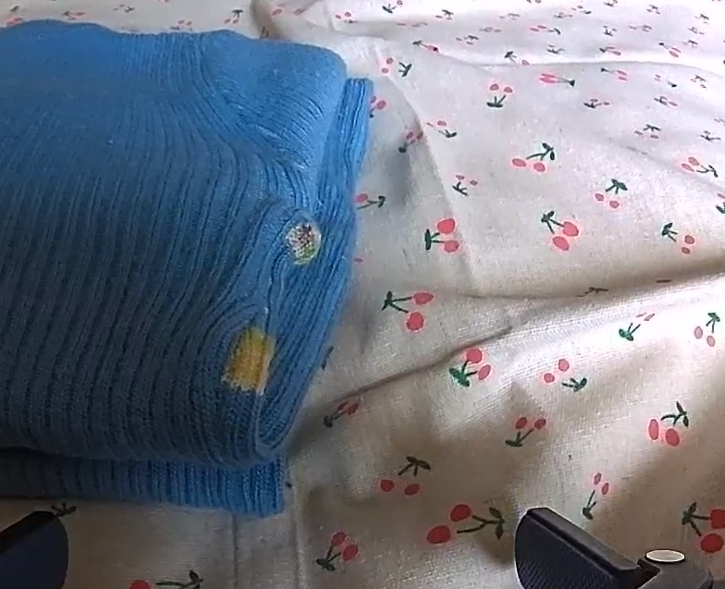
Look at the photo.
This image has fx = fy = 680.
1. As seen in the photo, which lies farther from the camera: point (479,65) or point (598,431)?
point (479,65)
2. Please report the distance between the lens and point (41,107).
228 millimetres
3. For this image, determine the depth of point (120,448).
147 millimetres
4. Who is nearer to the camera, point (255,184) or point (28,284)?
point (28,284)
5. Report the depth value at point (330,416).
196 millimetres
